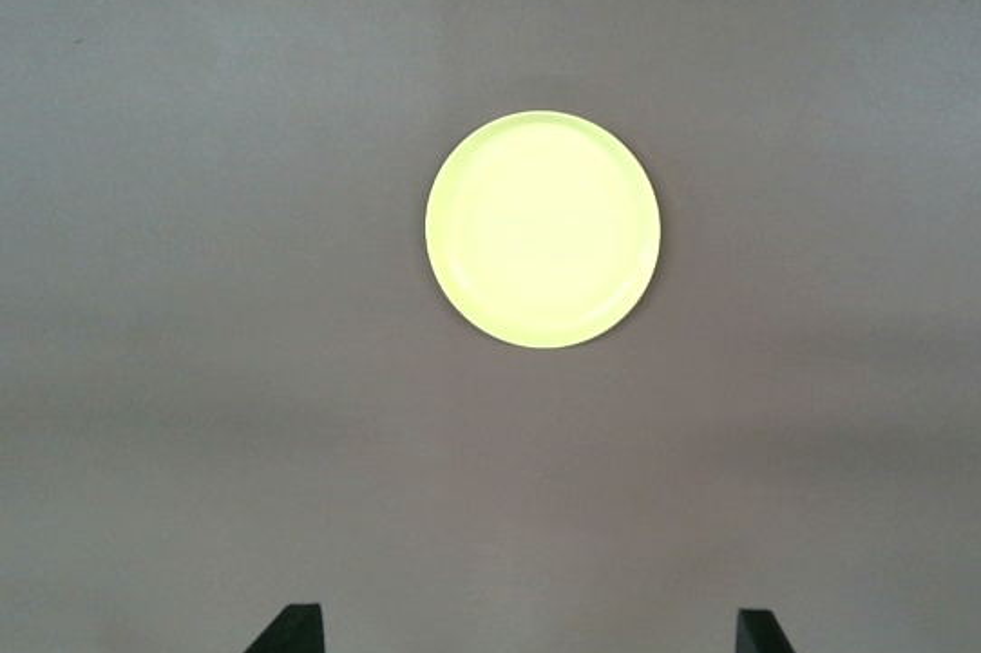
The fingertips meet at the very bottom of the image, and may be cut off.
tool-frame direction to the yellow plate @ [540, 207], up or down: up
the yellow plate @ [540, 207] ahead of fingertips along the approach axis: 41.7 cm
